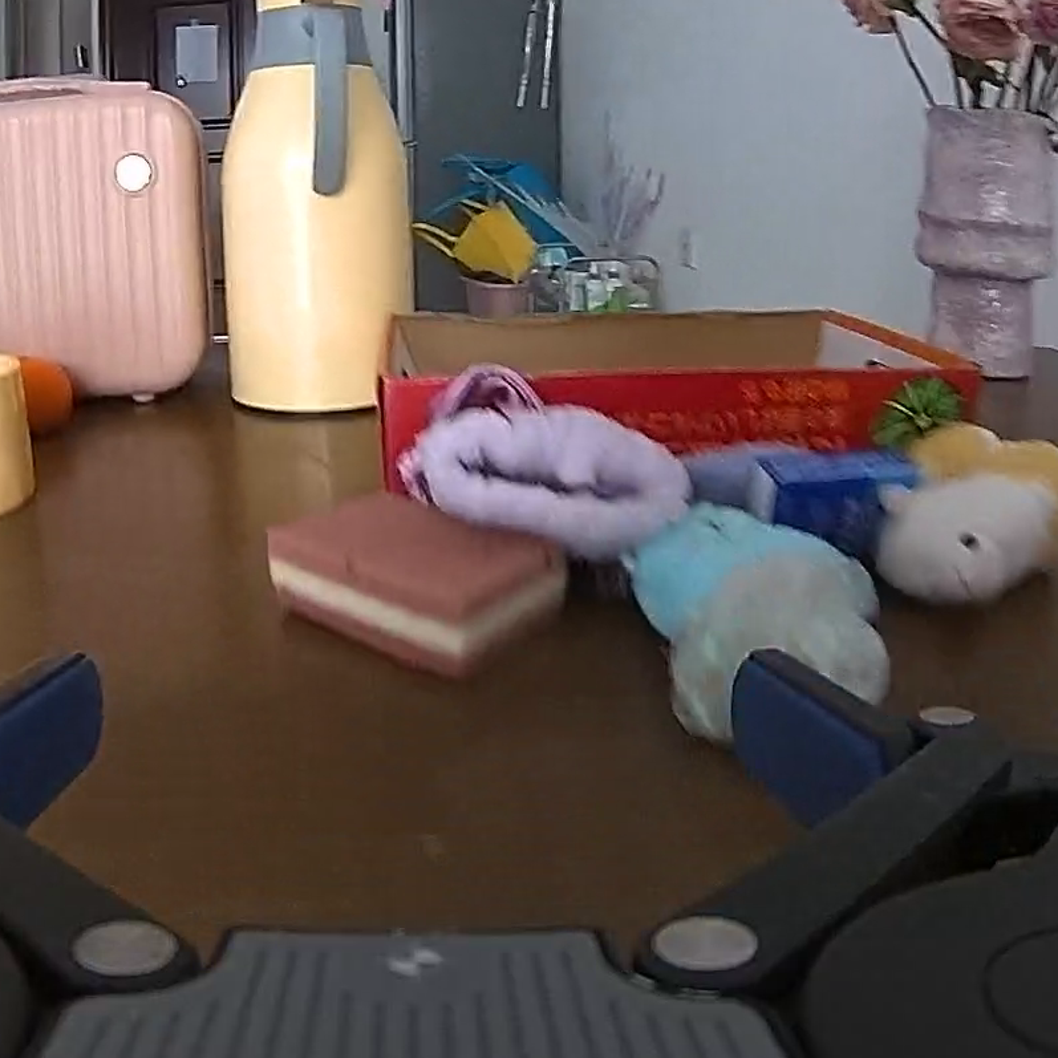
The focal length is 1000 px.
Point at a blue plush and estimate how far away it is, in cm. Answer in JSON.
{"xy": [759, 605], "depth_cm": 27.9}
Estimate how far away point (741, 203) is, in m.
1.831
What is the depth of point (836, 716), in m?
0.107
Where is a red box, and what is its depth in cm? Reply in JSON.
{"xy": [677, 390], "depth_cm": 47.1}
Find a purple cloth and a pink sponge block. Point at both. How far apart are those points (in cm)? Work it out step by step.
Purple cloth: at (544, 477), depth ≈ 37.1 cm
Pink sponge block: at (418, 578), depth ≈ 34.9 cm
Gap in the image plane ≈ 5.8 cm
Depth gap = 37.1 − 34.9 = 2.2 cm
Distance = √(gap in the image plane² + depth gap²) = √(5.8² + 2.2²) = 6.2 cm
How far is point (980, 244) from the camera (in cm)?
74.2
